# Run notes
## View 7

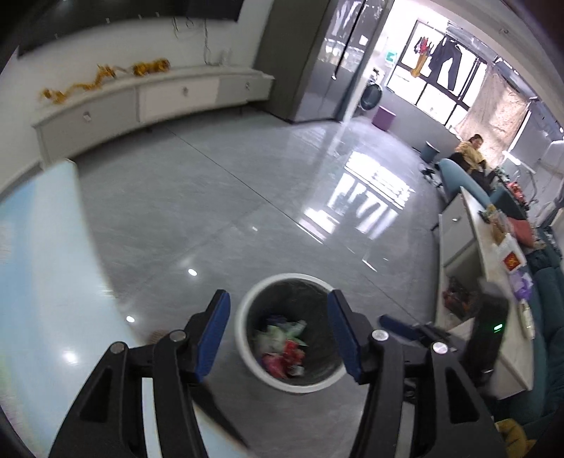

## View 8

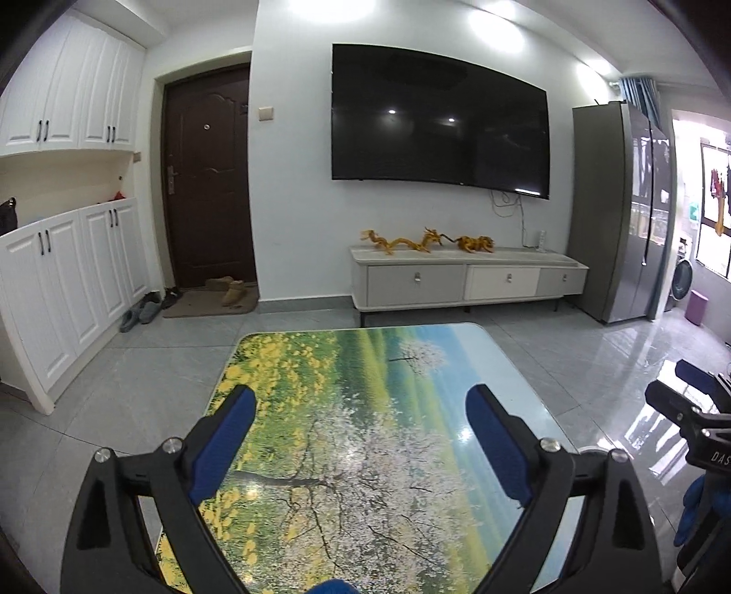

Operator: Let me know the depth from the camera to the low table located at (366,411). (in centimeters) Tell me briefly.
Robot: Estimated at 42.2 cm.
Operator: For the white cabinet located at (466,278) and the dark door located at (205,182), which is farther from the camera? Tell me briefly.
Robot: The dark door lies farther out.
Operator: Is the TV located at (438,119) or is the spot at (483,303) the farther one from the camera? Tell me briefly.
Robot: I'd go with the spot at (483,303).
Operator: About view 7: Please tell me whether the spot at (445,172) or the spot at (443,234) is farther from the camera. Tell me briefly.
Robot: Farther: the spot at (445,172)
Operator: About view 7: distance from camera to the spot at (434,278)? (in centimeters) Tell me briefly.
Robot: Around 102.5 cm.
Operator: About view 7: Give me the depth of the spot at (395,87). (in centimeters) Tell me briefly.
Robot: Depth: 264.5 cm.
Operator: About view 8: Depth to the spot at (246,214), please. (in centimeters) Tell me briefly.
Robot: Looks like 204.6 cm.
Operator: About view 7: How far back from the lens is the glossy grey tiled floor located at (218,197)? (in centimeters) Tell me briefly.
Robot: 93.2 cm.
